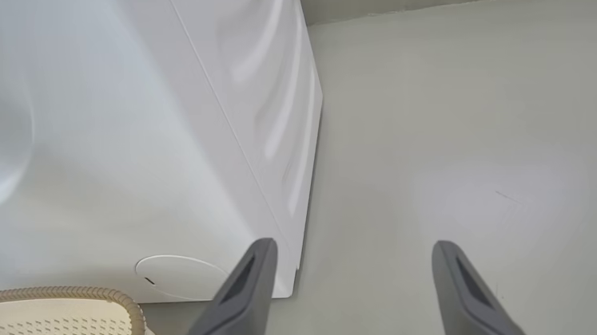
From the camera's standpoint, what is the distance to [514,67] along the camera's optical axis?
0.66 metres

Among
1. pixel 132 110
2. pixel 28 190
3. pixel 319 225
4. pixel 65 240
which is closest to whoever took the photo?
pixel 132 110

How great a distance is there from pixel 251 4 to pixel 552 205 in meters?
0.42

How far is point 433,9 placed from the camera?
2.828 ft

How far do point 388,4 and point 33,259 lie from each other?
2.601 feet

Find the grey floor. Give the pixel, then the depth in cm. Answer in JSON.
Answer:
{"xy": [590, 164], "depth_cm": 47.7}

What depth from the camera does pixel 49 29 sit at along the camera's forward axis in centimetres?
23.5

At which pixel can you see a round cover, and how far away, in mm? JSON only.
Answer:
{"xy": [179, 275], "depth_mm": 439}

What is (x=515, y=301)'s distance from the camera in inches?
15.24

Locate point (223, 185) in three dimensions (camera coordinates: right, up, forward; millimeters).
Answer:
(-59, -15, 322)

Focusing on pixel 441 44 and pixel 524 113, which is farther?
pixel 441 44

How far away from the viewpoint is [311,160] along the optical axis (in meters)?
0.59

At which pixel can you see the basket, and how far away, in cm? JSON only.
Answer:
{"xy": [29, 292], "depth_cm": 40.9}

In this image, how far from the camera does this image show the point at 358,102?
0.71 m

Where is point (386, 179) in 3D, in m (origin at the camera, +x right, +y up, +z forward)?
(0.129, -0.020, 0.564)

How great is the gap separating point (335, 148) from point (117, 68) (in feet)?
1.40

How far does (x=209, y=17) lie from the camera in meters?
0.31

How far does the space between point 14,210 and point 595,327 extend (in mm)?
562

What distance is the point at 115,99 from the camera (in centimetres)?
26.7

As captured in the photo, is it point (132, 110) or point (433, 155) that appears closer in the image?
point (132, 110)
